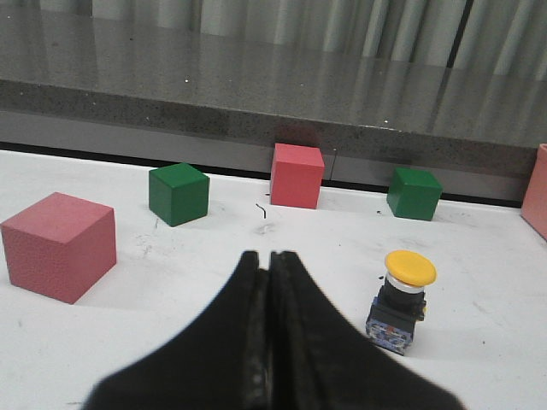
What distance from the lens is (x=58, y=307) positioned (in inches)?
13.17

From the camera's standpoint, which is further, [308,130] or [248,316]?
[308,130]

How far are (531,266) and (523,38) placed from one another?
2.939ft

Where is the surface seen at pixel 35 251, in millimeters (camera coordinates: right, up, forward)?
(-182, -50, 323)

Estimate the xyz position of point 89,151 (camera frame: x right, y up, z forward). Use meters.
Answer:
(-0.254, 0.047, 0.580)

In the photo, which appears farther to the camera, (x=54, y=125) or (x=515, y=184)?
(x=515, y=184)

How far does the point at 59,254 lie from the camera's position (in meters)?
0.32

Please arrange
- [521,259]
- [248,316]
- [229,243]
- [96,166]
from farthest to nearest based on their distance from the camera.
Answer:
[96,166], [521,259], [229,243], [248,316]

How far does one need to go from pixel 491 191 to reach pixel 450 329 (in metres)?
0.31

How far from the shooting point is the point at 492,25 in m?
1.12

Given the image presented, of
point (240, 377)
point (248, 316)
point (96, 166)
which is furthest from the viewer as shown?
point (96, 166)

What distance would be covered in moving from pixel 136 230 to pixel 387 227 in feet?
0.96

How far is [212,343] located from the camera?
0.07m

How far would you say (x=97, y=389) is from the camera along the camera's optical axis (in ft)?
0.19

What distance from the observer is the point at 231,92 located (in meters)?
0.61

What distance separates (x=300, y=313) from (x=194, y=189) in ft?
1.25

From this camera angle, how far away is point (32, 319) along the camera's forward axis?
1.053 feet

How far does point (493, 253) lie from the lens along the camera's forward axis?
1.623ft

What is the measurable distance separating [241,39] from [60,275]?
89.5 cm

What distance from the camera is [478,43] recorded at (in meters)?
1.14

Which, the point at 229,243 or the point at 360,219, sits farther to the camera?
the point at 360,219

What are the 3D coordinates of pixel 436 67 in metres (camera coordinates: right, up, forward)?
(0.428, 0.314, 1.114)

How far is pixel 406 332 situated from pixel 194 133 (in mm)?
364
